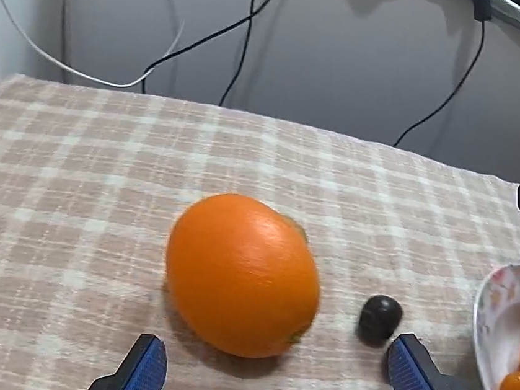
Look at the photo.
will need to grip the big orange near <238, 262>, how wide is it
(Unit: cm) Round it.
6

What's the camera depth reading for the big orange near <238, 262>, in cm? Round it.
14

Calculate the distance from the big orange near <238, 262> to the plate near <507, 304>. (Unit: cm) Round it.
19

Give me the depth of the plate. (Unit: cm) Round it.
22

